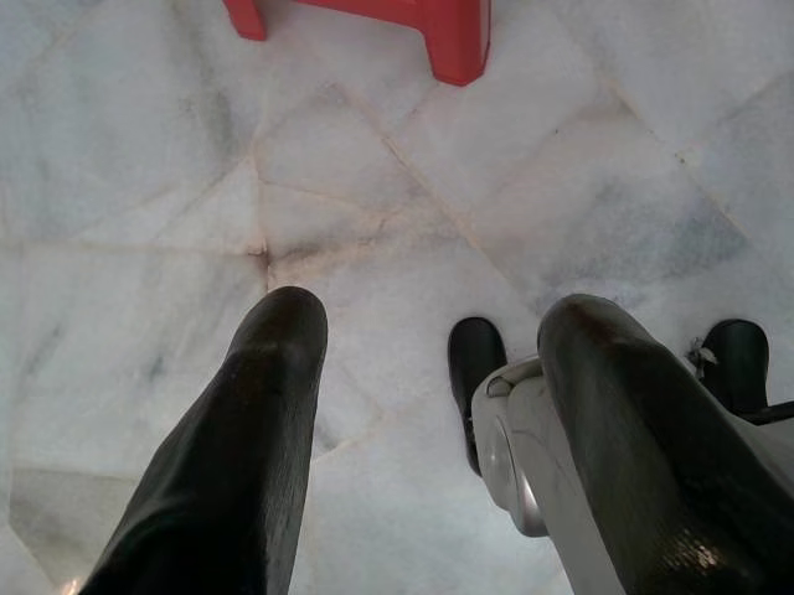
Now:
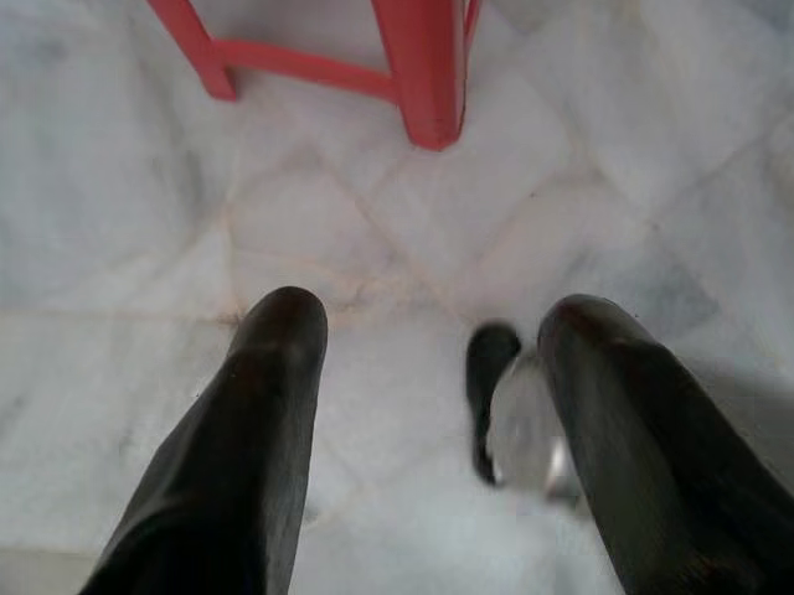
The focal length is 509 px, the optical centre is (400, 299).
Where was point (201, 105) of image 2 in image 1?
[231, 45]
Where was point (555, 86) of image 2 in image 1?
[581, 19]
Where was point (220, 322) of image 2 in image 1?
[246, 256]
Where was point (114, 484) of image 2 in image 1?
[144, 411]
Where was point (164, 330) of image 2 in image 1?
[193, 263]
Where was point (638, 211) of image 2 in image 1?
[664, 145]
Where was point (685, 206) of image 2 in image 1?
[714, 139]
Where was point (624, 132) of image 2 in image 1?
[652, 65]
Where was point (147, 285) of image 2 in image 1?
[177, 220]
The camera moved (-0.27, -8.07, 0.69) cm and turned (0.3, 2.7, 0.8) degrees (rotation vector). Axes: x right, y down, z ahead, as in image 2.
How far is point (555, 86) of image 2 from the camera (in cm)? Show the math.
Match in image 1: (581, 19)
Lens distortion: small
Corrected for the turn = (581, 19) rotated by (-0.3, -2.7, -0.8) degrees = (550, 24)
Disparity in y = 24 − 86 = -62 px
Pixels from centre = 24 − 299 = -275 px
Depth = (focal length × move down − pixels from centre × move ahead) ÷ disparity = (509 × (-8.07) − (-275) × 0.69) ÷ (-62) = (-4107.63 − (-189.75)) ÷ (-62) = -3917.88 ÷ (-62) = 63.2 cm
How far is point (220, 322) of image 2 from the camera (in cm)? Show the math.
Match in image 1: (246, 256)
Lens distortion: small
Corrected for the turn = (246, 256) rotated by (-0.3, -2.7, -0.8) degrees = (219, 260)
Disparity in y = 260 − 322 = -62 px
Pixels from centre = 260 − 299 = -39 px
Depth = (focal length × move down − pixels from centre × move ahead) ÷ disparity = (509 × (-8.07) − (-39) × 0.69) ÷ (-62) = (-4107.63 − (-26.91)) ÷ (-62) = -4080.72 ÷ (-62) = 65.8 cm
